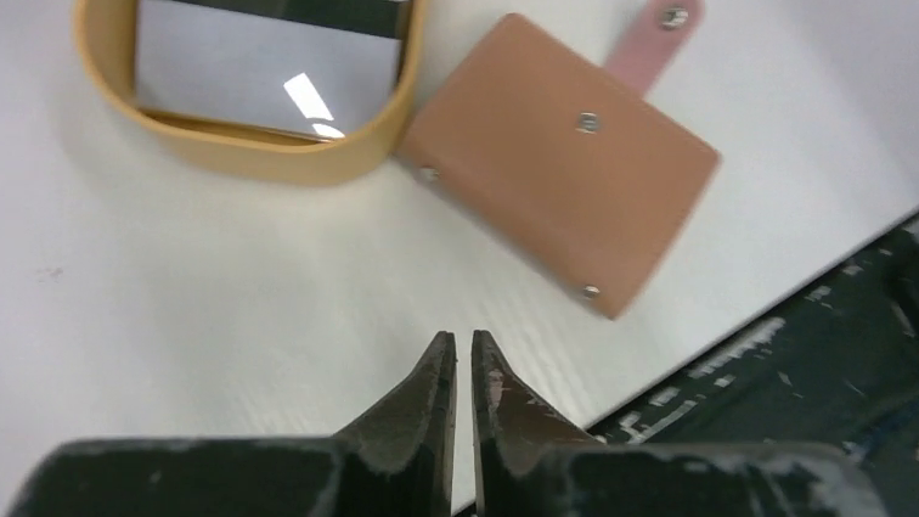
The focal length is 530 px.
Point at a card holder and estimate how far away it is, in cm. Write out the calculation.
Location: (561, 211)
Edges: (489, 32), (701, 193)
Span in the image = √((701 − 489)² + (193 − 32)²) = 266 px
True span ≈ 10.3 cm
Distance = focal length × true span ÷ span in the image = 530 × 10.3 ÷ 266 = 20.5 cm
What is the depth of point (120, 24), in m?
0.162
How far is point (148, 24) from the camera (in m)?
0.170
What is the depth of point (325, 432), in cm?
18.5
